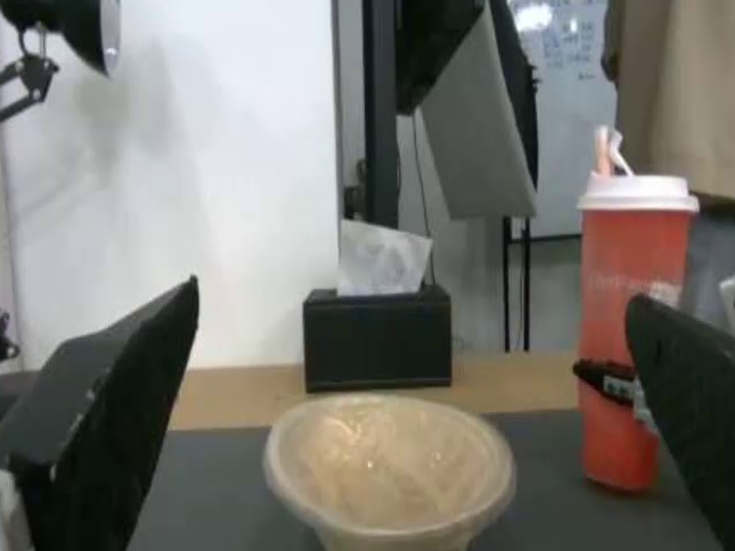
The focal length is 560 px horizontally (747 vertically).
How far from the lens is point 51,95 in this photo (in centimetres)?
88.1

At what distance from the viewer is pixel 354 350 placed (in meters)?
0.738

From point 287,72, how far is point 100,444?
0.839m

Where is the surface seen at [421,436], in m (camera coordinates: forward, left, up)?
(0.422, -0.041, -0.093)

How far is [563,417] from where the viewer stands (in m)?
0.604

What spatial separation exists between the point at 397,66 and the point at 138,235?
54.3 cm

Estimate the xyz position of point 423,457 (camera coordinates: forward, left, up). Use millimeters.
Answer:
(410, -42, -102)

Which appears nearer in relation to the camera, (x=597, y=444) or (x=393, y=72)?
(x=597, y=444)

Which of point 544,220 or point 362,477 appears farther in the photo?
point 544,220

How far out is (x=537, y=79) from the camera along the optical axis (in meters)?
2.937

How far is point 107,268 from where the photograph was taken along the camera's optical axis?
0.894m

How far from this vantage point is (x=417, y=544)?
0.267m

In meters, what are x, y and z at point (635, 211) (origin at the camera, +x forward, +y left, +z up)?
(0.402, -0.194, 0.035)

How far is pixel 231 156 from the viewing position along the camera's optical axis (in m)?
0.886

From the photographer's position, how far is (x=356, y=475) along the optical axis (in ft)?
1.356

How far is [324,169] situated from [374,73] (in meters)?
0.212

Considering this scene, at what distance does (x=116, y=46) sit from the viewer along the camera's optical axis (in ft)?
2.480

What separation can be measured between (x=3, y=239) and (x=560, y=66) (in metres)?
2.706

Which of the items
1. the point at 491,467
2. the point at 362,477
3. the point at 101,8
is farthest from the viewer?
the point at 101,8

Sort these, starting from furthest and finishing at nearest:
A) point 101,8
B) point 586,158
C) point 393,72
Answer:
point 586,158
point 393,72
point 101,8

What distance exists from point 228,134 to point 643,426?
2.240ft

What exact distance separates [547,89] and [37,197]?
2.601m
